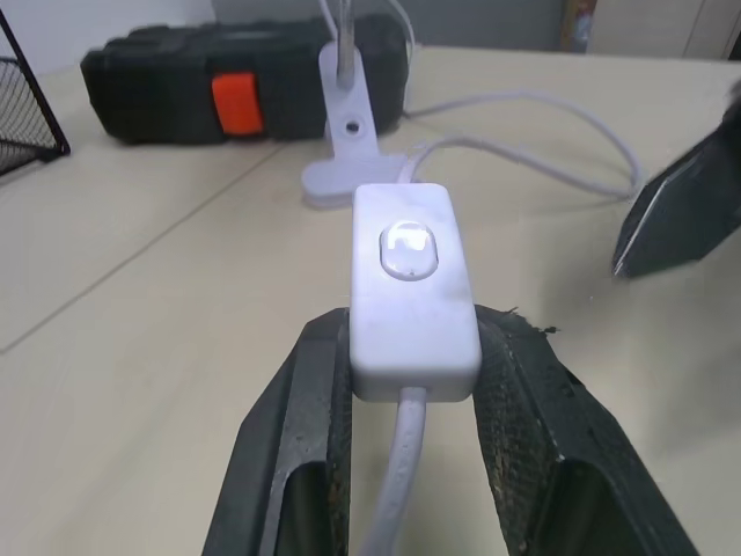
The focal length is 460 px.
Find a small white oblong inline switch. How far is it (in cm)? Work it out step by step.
Pixel: (408, 242)
Edges: (380, 250), (435, 250)
Size in pixels = 435 - 380 = 55 px
True size: about 1.1 cm
Distance = focal length * true size / size in pixels = 460 * 1.1 / 55 = 9.2 cm
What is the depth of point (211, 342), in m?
0.200
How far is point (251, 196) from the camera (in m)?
0.299
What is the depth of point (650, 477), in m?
0.057
